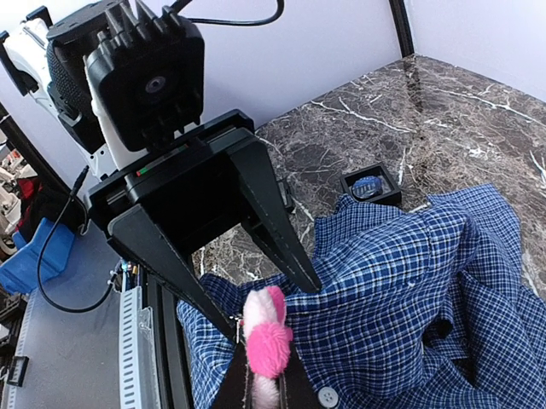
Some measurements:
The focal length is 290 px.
- The spot at x=464, y=173 — depth?
- It's 13.5 in away.
- What's the as-the-crow-flies distance from the spot at x=47, y=123 to the spot at x=201, y=149?
- That's roughly 25.6 in.
- What depth would a depth sensor at the camera report for the spot at x=76, y=204?
- The depth is 25.8 in.
- In this picture, how far from the camera is the spot at x=47, y=123?
- I'd estimate 21.2 in.
- Which is nearer to the camera, would you say: the spot at x=161, y=239 or the spot at x=269, y=267?
- The spot at x=161, y=239 sits closer.
- How far from the camera would you say the spot at x=446, y=183 is?
- About 13.7 in from the camera.
- I'd like the distance from the camera to the spot at x=201, y=149.
- The depth is 5.5 in.
